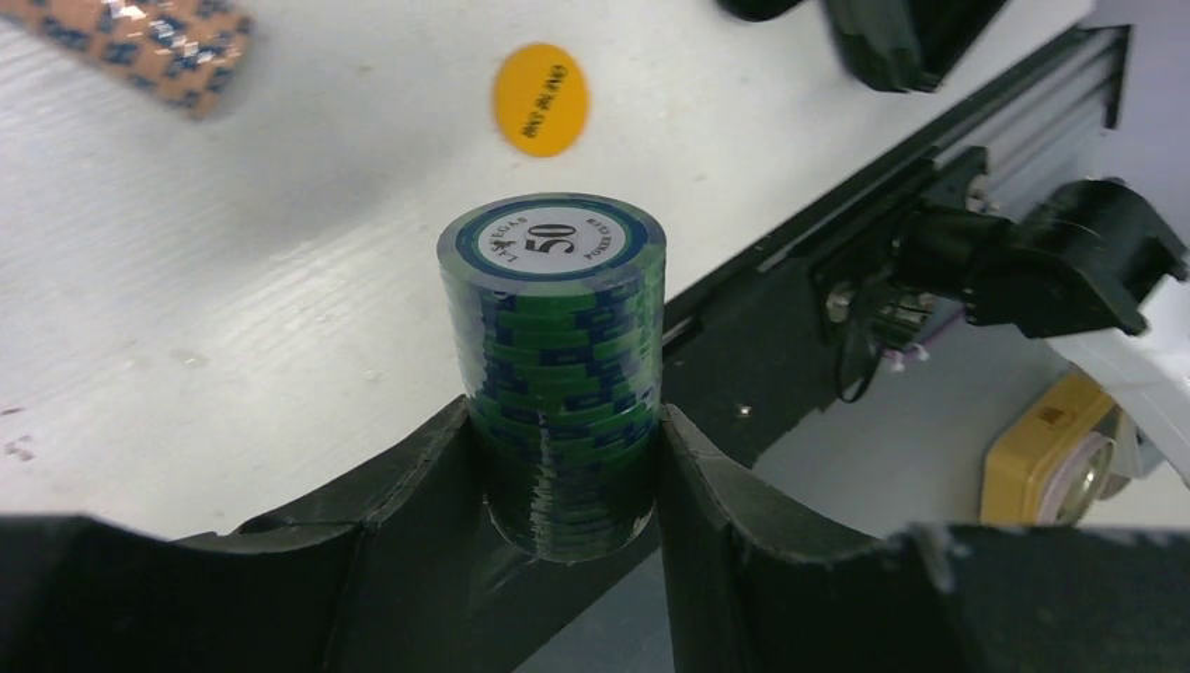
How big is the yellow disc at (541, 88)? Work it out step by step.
Real span ≈ 4.8 cm
Opposite edges: (541, 44), (541, 156)
Apparent span = 156 - 44 = 112 px
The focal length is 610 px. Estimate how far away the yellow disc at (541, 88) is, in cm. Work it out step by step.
Depth = focal length * real span / apparent span = 610 * 4.8 / 112 = 26.1 cm
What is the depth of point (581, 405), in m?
0.10
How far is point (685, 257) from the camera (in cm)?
35.3
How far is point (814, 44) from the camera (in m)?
0.35
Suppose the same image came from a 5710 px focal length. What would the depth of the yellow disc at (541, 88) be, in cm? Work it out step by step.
Depth = focal length * real span / apparent span = 5710 * 4.8 / 112 = 244.7 cm
